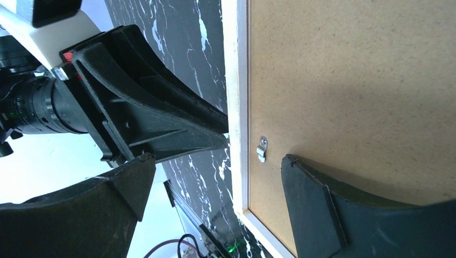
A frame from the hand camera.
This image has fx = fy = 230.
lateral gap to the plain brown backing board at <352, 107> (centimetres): right by 6.4
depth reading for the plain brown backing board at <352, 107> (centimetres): 10.5
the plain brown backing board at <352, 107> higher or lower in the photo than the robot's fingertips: higher
